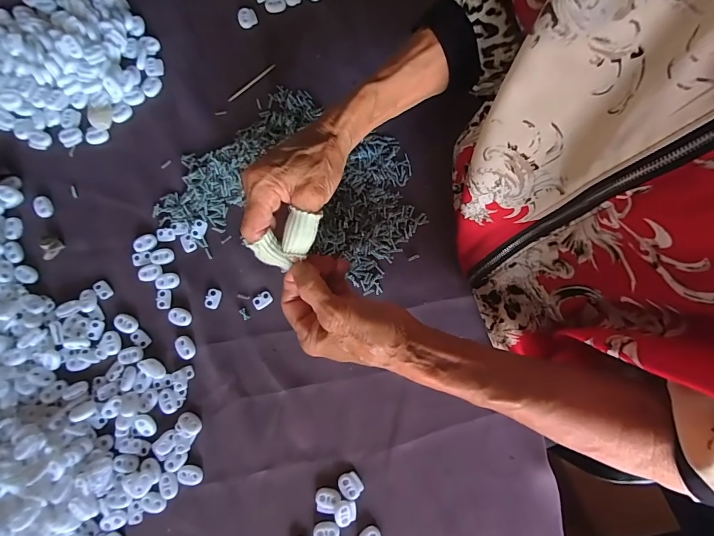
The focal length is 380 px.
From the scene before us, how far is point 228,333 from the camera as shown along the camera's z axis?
0.370m

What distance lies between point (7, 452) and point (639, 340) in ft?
1.621

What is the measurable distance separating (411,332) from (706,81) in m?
0.216

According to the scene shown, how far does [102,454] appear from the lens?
345mm

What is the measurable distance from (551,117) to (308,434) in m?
0.321

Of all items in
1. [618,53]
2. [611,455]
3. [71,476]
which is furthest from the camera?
[71,476]

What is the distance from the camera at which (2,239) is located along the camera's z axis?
0.379 metres

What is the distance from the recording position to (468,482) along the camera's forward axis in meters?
0.348

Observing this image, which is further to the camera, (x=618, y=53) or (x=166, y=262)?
(x=166, y=262)

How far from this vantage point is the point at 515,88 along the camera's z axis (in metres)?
0.252

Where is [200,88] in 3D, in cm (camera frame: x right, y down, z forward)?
(-17.1, -19.6, 41.9)

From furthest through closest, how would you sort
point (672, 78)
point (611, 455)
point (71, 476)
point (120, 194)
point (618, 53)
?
point (120, 194)
point (71, 476)
point (611, 455)
point (618, 53)
point (672, 78)

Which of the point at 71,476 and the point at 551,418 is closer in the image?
the point at 551,418

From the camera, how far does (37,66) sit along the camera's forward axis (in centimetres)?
40.1

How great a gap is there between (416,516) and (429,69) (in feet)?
1.270

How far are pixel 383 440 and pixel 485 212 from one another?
22.2 centimetres

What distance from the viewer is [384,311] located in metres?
0.301

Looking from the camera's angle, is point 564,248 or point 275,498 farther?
point 275,498

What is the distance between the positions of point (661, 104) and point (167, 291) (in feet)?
1.302

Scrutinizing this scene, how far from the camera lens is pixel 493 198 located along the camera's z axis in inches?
12.27

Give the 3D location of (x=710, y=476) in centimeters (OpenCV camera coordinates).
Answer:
(18.8, 11.1, 20.4)

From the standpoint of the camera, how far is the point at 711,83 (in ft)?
0.567

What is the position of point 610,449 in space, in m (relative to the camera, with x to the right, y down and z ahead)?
(0.173, 0.124, 0.263)
